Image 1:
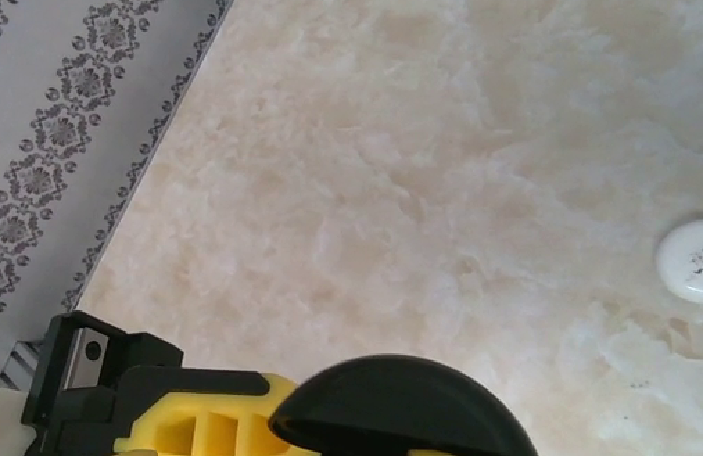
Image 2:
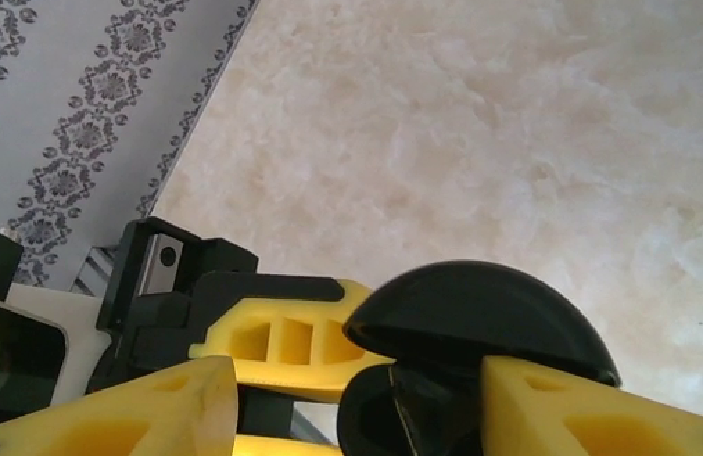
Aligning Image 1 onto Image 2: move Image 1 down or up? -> Up
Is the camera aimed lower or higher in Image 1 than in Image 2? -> Higher
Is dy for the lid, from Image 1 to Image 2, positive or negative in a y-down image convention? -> Negative
